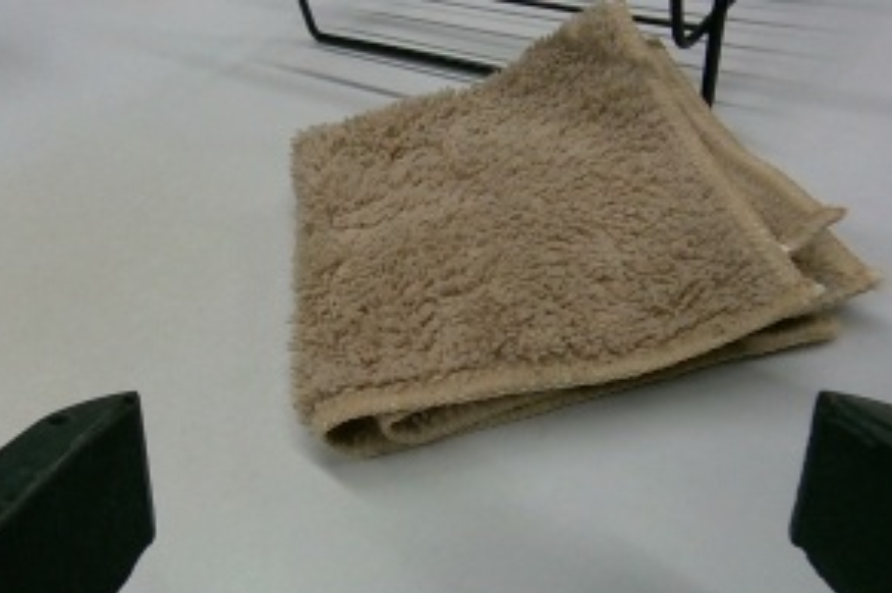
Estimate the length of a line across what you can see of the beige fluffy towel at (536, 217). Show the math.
Actual span ≈ 13.1 cm
Endpoints: (295, 280), (759, 159)
Span in the image = √((759 − 295)² + (280 − 159)²) = 480 px
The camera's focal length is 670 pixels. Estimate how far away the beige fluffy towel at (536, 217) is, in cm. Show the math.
Distance from the camera = focal length × actual span / span in the image = 670 × 13.1 / 480 = 18.3 cm
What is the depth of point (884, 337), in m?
0.16
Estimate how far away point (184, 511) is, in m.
0.17
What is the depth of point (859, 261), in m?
0.16
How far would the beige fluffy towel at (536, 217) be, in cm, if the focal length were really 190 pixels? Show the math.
Distance from the camera = focal length × actual span / span in the image = 190 × 13.1 / 480 = 5.2 cm
